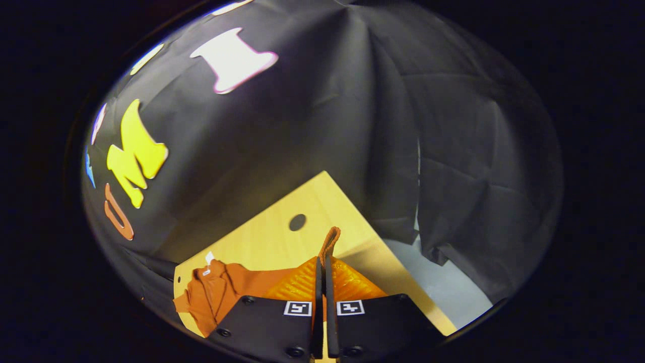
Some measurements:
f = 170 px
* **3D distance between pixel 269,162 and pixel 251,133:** 4.4 in
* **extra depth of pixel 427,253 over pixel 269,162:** 7.8 in
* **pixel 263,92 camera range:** 13.1 in
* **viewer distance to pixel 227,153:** 15.1 in
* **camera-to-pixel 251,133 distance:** 15.1 in
